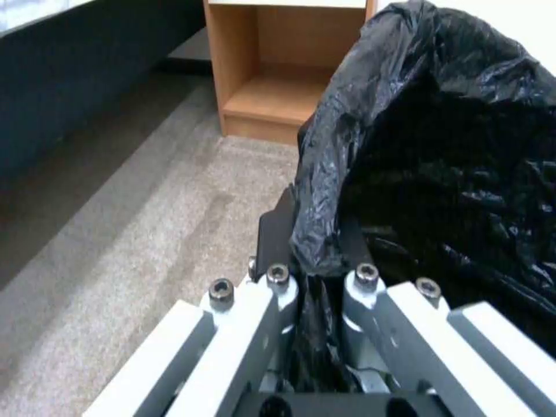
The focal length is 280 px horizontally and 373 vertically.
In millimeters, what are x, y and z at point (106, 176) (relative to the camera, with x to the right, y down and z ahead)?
(-462, -59, 759)

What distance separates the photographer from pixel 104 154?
32.51 inches

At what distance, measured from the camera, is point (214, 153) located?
808mm

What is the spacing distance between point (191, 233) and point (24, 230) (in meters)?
0.397

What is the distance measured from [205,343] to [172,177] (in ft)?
2.347

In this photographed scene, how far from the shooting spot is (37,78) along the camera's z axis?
44.9cm

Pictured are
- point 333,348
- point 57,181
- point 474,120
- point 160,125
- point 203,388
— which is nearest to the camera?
point 203,388

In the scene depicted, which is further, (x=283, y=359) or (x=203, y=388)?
(x=283, y=359)

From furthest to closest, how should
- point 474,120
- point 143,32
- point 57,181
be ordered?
point 57,181 > point 143,32 > point 474,120

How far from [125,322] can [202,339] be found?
49.6 cm

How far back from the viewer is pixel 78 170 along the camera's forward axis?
0.782 metres

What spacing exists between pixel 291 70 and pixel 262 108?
23.4 cm

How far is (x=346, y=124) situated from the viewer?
0.116m

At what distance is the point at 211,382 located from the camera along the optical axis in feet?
0.215

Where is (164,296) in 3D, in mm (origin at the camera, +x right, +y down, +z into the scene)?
(-211, 127, 525)

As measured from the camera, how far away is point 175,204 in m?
0.683

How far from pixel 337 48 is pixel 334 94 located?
3.005 feet

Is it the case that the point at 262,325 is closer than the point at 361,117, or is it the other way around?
the point at 262,325

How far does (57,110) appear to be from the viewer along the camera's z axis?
489 mm

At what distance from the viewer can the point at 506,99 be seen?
151 millimetres

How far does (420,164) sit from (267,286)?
0.138 metres

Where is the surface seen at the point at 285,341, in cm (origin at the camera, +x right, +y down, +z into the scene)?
(0.3, 3.6, 9.9)

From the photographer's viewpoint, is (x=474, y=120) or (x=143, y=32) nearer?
(x=474, y=120)
